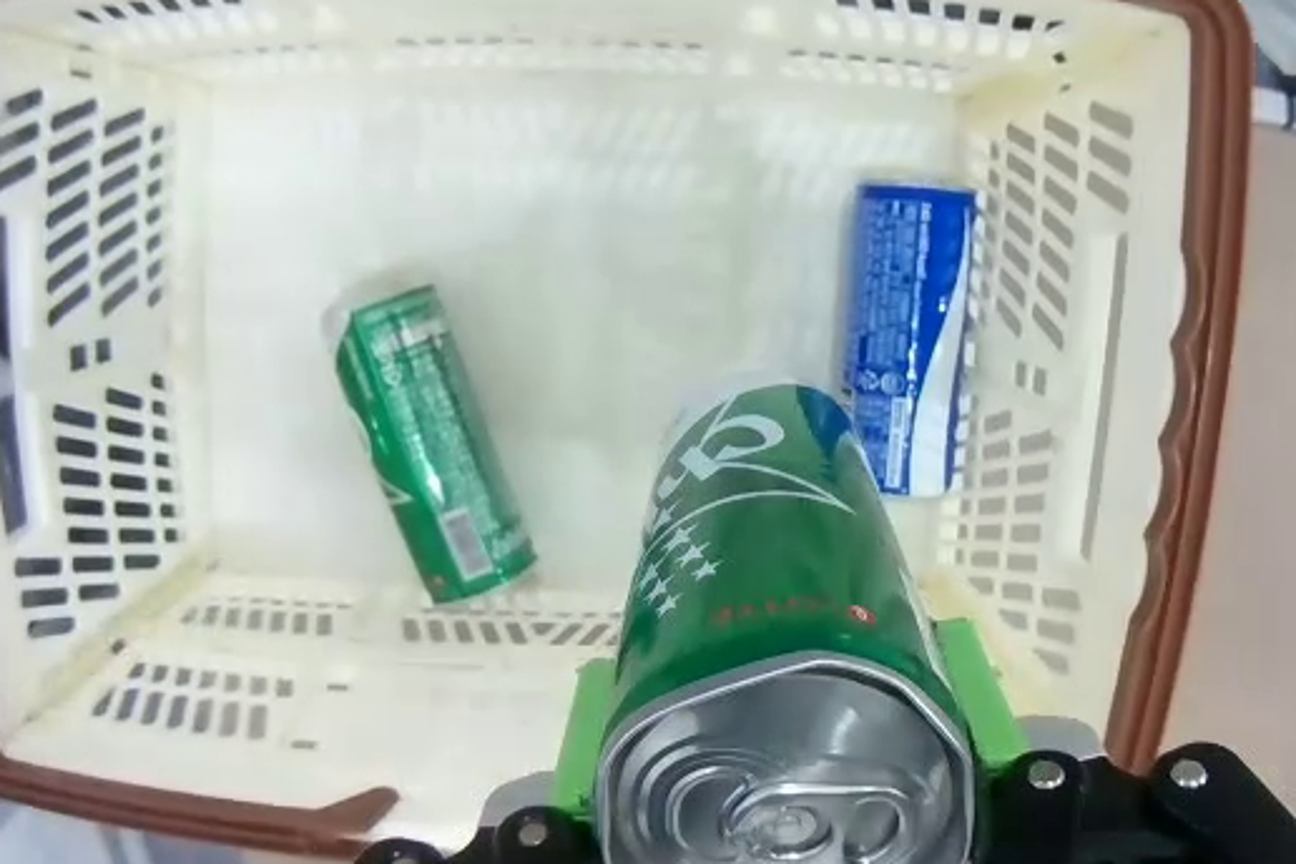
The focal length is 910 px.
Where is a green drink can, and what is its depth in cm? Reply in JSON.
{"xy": [787, 757], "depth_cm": 10.2}
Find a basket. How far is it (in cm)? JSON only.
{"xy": [586, 109], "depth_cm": 38.4}
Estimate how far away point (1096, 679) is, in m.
0.266
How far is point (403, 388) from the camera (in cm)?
35.4
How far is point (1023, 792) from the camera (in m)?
0.097
